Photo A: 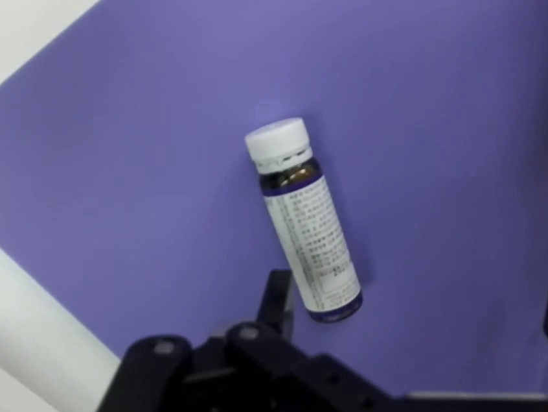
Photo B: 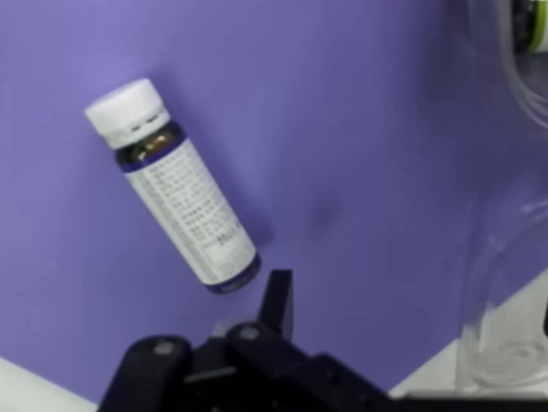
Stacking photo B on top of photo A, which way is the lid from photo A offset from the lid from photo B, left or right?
right
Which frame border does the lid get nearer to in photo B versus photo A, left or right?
left
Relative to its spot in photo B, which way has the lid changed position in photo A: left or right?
right
